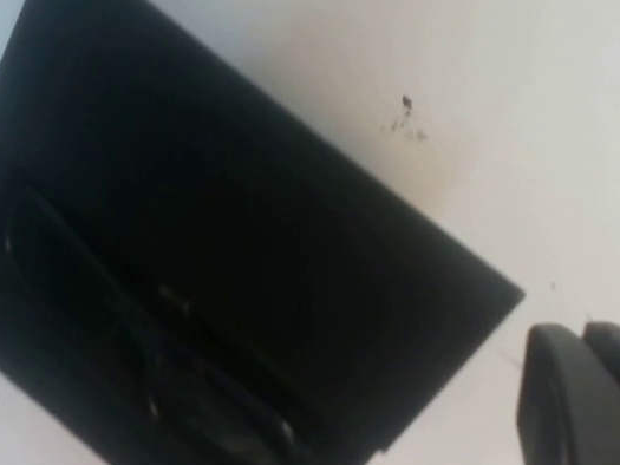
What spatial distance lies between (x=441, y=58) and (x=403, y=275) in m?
0.09

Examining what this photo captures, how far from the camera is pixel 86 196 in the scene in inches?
9.41

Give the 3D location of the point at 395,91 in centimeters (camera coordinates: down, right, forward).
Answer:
(-5.2, 3.1, 26.5)

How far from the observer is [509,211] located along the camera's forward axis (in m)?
0.26

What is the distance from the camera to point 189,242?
0.23 m

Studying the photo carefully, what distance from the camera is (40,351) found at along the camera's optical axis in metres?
0.25

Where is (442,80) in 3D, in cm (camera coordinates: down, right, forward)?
(-5.5, 4.8, 26.3)

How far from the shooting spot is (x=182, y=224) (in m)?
0.23

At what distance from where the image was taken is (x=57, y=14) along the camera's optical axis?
23.1 centimetres

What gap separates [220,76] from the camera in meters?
0.22

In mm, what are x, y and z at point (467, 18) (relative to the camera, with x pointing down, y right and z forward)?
(-77, 57, 262)

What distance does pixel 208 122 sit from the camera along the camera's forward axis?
0.729ft

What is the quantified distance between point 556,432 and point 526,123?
0.18 meters

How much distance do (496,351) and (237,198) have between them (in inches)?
4.31

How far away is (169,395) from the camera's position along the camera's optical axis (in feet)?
0.79

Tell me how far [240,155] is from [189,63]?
3.2cm

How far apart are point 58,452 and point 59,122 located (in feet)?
0.43

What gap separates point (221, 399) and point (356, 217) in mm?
77
